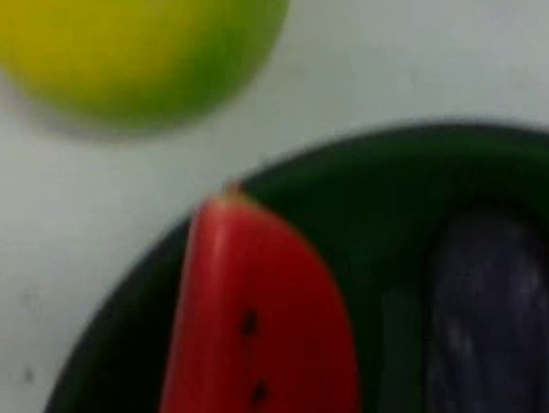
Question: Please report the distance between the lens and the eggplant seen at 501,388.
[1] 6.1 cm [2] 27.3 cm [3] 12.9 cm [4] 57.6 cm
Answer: [2]

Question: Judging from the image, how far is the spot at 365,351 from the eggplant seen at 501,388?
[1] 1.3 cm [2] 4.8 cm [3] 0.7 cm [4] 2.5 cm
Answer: [2]

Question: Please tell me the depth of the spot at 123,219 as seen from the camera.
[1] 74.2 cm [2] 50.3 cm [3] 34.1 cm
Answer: [3]

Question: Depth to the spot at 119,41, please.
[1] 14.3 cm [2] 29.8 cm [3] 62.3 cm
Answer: [2]

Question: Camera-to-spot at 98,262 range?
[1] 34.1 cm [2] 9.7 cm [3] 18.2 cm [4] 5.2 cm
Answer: [1]

